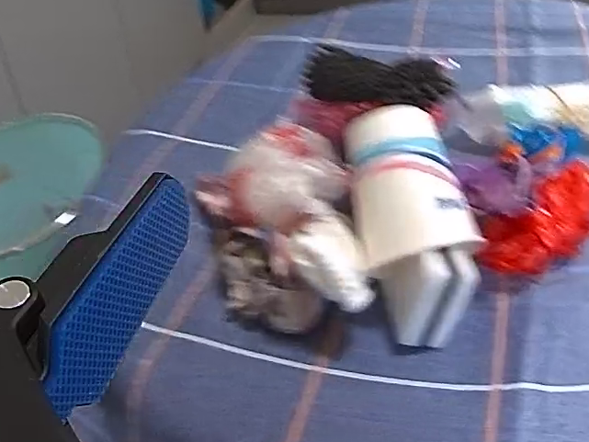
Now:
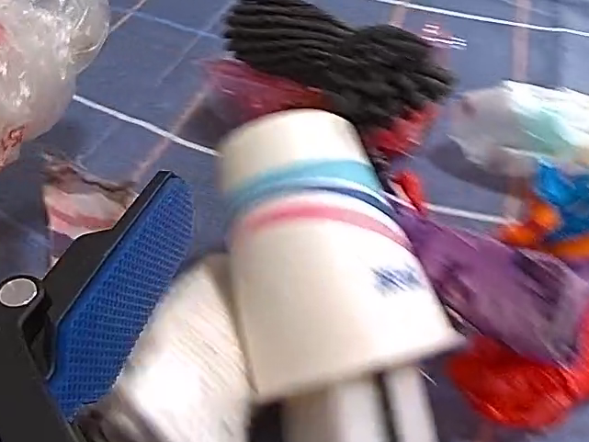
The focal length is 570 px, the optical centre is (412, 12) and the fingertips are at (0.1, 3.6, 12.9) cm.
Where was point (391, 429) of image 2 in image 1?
[454, 278]
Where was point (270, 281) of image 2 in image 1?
[377, 203]
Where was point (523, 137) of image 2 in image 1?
[504, 118]
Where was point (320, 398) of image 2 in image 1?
[408, 259]
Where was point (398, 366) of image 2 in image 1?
[453, 246]
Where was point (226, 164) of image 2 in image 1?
[350, 140]
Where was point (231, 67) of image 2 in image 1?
[311, 103]
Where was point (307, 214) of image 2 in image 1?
[398, 166]
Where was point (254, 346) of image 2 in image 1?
[368, 238]
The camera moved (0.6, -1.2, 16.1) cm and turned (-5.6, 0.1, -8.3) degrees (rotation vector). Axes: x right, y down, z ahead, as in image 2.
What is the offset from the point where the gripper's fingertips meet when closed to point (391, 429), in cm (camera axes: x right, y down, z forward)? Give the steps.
Same point in image 1: (454, 278)
Lens distortion: too large to triangulate
Depth ≈ 11.7 cm
Right of the camera ≈ -0.5 cm
Down from the camera ≈ 10.7 cm
Offset = (right, down, depth) - fingertips = (-0.5, 10.7, 11.7) - (0.1, 3.6, 12.9) = (-0.6, 7.1, -1.2) cm
Is that point where the fingertips would close? no
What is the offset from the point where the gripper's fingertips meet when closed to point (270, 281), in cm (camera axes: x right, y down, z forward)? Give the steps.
Same point in image 1: (377, 203)
Lens distortion: too large to triangulate
Depth ≈ 14.8 cm
Right of the camera ≈ -4.1 cm
Down from the camera ≈ 7.8 cm
Offset = (right, down, depth) - fingertips = (-4.1, 7.8, 14.8) - (0.1, 3.6, 12.9) = (-4.2, 4.2, 1.9) cm
Is that point where the fingertips would close? no
